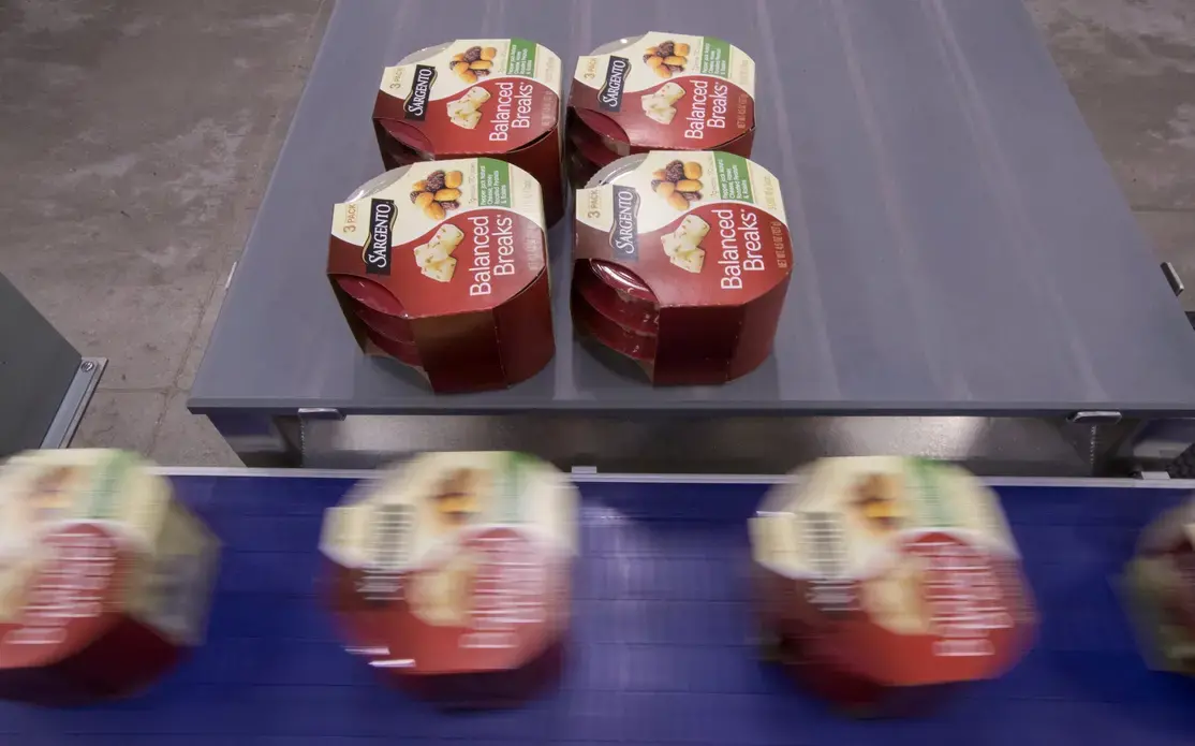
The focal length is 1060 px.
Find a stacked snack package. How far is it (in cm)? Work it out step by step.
Pixel: (889, 582)
Endpoints: (751, 535), (1030, 630)
Size in the image = sqrt((1030 - 751)^2 + (630 - 535)^2) = 295 px
True size ≈ 12.2 cm
Distance from the camera = focal length * true size / size in the image = 1060 * 12.2 / 295 = 43.8 cm
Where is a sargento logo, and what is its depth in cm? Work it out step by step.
Pixel: (379, 237)
Endpoints: (375, 274), (383, 200)
Size in the image = sqrt((383 - 375)^2 + (274 - 200)^2) = 74 px
True size ≈ 3.7 cm
Distance from the camera = focal length * true size / size in the image = 1060 * 3.7 / 74 = 53.0 cm
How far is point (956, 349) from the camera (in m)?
0.57
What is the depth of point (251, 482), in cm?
55.2
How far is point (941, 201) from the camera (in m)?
0.64
